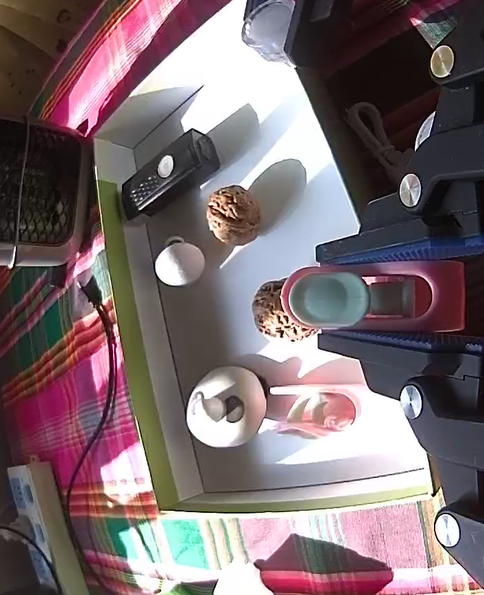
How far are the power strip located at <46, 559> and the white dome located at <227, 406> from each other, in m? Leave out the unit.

0.298

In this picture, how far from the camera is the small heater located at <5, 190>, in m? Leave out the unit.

0.266

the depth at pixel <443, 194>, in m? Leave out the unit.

0.074

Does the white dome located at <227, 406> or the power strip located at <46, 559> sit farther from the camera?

power strip

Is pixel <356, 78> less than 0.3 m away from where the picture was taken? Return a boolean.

True

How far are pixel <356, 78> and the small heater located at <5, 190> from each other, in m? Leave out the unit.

0.244

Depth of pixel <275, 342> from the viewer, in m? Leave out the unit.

0.203

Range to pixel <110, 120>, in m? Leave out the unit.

0.249

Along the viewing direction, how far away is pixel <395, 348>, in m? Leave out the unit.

0.087

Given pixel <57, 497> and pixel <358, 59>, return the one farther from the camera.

pixel <57, 497>

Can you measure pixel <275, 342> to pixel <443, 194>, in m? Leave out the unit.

0.137

